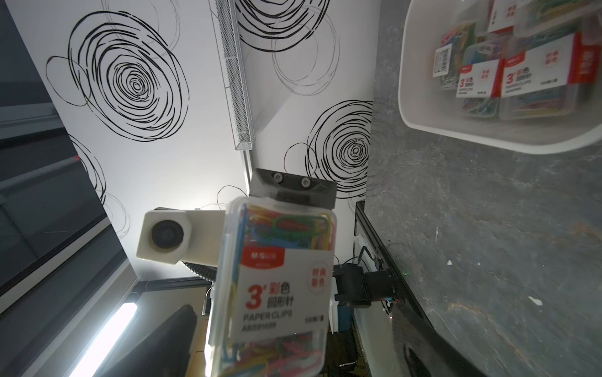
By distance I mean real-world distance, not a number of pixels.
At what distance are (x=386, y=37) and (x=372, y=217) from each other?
0.44 meters

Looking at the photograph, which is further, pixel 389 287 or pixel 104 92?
pixel 104 92

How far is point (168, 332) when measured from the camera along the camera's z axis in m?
0.07

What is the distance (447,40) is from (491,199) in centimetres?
19.3

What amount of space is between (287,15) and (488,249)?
63.7 cm

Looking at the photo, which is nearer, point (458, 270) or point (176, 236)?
point (176, 236)

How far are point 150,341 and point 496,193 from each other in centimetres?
33.4

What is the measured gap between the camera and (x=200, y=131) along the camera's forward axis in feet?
2.19

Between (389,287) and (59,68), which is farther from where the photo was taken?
(59,68)

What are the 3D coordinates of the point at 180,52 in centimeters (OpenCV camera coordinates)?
(-31.7, -35.0, 58.4)

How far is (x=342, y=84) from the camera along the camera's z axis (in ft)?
2.04

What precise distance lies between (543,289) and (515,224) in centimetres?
5.9

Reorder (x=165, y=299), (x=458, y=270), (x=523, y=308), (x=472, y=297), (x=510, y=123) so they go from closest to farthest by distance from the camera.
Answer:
1. (x=510, y=123)
2. (x=523, y=308)
3. (x=472, y=297)
4. (x=458, y=270)
5. (x=165, y=299)

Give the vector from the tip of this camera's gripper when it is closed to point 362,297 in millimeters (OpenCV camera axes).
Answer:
(159, 189, 396)

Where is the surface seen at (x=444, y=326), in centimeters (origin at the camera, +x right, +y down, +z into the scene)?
(25.0, 21.6, 35.0)

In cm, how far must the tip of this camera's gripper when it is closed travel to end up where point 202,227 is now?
10.2

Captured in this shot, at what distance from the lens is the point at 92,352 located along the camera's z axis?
2.075 ft

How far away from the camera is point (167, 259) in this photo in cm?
15.4

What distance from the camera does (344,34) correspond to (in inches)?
22.54

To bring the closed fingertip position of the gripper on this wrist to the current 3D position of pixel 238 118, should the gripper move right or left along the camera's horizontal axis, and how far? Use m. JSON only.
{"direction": "left", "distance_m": 0.160}

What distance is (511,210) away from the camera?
22.9 centimetres

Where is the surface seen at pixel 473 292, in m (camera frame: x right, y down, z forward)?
(0.243, 0.133, 0.286)

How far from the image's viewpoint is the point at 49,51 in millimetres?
585

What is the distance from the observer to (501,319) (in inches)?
9.74

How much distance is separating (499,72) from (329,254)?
0.25 meters

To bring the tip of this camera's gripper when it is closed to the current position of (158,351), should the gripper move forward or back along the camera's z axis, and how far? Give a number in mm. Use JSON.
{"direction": "back", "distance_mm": 28}

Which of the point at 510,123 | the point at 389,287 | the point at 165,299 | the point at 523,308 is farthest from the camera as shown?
the point at 165,299
